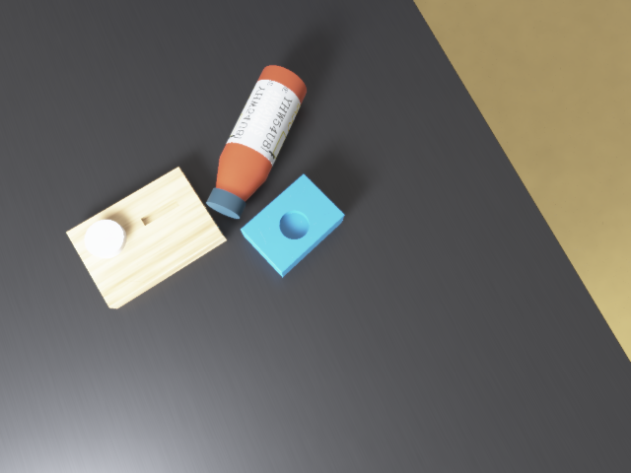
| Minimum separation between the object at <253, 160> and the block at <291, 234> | 1 cm |
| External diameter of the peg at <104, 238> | 3 cm |
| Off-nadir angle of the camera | 13° |
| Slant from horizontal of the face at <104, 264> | 0° |
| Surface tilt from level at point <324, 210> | 0° |
